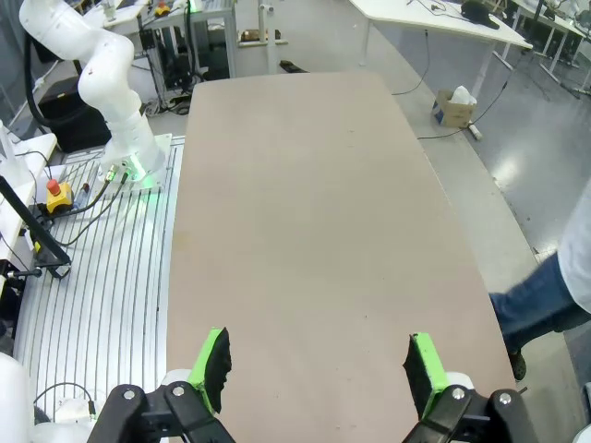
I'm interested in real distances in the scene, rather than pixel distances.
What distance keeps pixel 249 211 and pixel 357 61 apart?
8.792 feet

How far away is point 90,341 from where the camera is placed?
0.65m

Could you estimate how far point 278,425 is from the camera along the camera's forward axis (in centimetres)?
44.8

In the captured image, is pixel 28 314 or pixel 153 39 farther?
pixel 153 39

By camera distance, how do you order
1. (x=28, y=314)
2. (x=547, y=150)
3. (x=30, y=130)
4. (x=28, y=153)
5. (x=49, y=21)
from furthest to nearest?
(x=547, y=150) → (x=30, y=130) → (x=28, y=153) → (x=28, y=314) → (x=49, y=21)

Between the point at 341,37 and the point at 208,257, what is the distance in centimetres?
331.8

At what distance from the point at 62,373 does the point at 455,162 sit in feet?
7.63

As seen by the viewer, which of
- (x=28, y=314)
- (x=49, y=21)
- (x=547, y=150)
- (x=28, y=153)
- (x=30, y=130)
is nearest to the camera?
(x=49, y=21)

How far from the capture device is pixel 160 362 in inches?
24.68

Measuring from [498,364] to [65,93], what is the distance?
259.8 cm

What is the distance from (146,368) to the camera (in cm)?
61.9

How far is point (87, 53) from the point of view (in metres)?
0.61

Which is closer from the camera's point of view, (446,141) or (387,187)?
(387,187)

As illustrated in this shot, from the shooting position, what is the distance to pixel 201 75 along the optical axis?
231.3 centimetres

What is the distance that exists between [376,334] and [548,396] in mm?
1461

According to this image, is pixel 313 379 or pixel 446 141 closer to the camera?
pixel 313 379

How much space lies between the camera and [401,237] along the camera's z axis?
640 mm

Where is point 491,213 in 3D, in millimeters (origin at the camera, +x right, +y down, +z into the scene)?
(1218, -124, 1798)

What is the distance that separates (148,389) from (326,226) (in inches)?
19.94

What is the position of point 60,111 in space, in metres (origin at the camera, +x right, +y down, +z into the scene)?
(-1.664, -0.869, 1.817)

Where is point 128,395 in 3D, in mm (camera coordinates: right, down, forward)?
(-48, 46, 79)

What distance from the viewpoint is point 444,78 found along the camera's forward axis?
2666 mm

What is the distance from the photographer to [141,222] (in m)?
0.83
